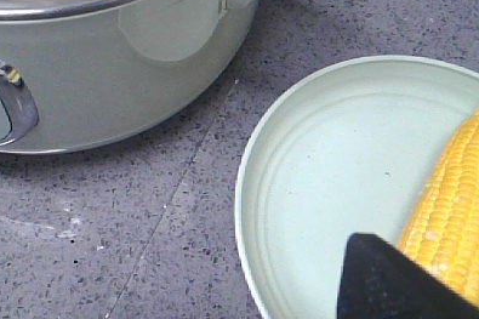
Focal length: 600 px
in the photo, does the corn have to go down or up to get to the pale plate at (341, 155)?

up

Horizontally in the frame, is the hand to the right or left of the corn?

left

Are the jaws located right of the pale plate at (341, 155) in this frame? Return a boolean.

false

